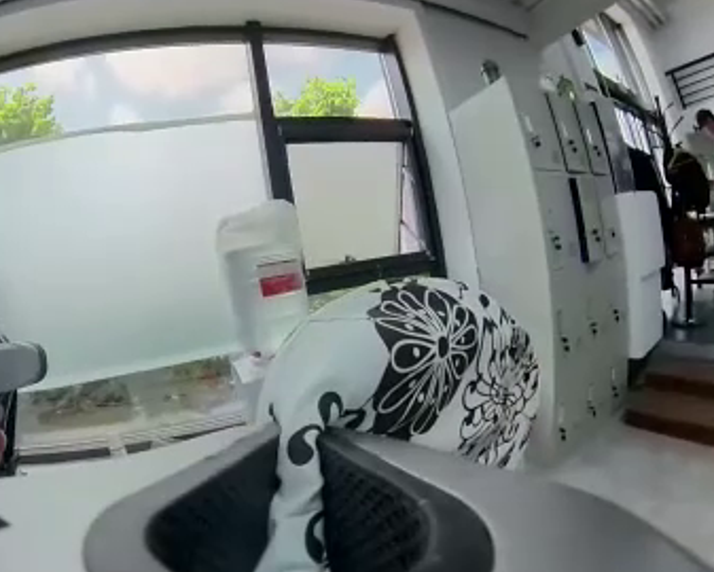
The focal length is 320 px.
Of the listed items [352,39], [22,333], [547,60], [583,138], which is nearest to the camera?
[22,333]

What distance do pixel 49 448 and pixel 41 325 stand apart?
65.4 cm

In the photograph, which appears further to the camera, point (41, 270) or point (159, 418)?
point (159, 418)

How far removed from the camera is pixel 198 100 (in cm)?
136.9

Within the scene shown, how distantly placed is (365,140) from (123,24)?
1.50m

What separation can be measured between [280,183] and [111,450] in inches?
61.01

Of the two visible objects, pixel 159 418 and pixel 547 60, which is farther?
pixel 547 60

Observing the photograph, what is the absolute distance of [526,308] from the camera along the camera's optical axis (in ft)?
4.74

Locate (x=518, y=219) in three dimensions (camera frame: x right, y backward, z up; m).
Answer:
(0.737, -1.400, 0.294)

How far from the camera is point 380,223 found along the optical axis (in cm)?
188.3

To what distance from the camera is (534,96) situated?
1347 millimetres

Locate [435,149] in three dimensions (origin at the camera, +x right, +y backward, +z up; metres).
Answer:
(0.466, -1.761, 0.776)

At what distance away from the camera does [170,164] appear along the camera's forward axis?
1.33 metres

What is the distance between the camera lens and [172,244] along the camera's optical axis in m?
1.35

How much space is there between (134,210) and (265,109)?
0.84 meters

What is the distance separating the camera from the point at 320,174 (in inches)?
66.77

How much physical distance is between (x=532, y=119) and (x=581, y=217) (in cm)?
51.6

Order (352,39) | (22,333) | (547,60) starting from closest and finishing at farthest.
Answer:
(22,333) < (352,39) < (547,60)

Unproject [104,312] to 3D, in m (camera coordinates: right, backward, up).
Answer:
(-1.167, -1.220, -0.138)

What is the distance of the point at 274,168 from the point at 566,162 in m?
1.45

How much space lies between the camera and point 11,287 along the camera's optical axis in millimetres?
996

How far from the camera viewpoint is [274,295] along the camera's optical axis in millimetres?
924
